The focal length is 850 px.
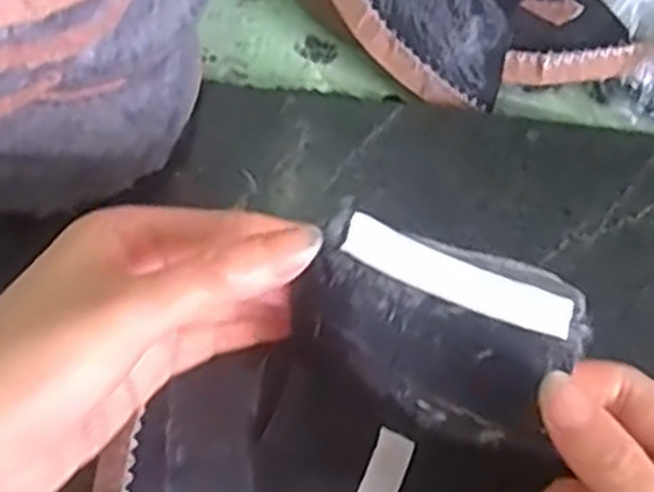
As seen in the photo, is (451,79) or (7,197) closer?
(7,197)

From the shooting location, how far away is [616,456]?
0.24 m

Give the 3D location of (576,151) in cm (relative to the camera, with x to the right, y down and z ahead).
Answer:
(11.8, -4.5, 39.1)

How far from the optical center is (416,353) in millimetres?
280

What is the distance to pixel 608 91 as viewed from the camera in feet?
1.36

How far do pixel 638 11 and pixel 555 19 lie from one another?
0.04 m

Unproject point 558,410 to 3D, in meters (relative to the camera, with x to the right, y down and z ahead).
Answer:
(0.067, 0.047, 0.247)

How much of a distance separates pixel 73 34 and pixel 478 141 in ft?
0.61

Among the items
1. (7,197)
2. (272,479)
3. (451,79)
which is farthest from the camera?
(451,79)

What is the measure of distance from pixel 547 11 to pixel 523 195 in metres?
0.10

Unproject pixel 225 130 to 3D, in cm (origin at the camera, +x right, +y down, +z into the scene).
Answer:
(-4.8, -5.6, 41.1)

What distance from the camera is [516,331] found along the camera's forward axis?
0.27m

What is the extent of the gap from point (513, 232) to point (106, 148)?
0.601ft

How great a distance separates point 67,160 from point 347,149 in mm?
122

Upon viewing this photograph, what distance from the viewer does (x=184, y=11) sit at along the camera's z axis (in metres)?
0.40

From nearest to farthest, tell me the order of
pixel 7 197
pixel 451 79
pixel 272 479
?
pixel 272 479
pixel 7 197
pixel 451 79

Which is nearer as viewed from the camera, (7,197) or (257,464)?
(257,464)

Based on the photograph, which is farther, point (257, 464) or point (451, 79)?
point (451, 79)

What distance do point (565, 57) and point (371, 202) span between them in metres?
0.12

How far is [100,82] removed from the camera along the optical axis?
382 mm

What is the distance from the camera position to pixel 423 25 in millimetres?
405

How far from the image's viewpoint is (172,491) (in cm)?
33.3

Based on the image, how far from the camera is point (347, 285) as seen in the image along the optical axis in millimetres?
280
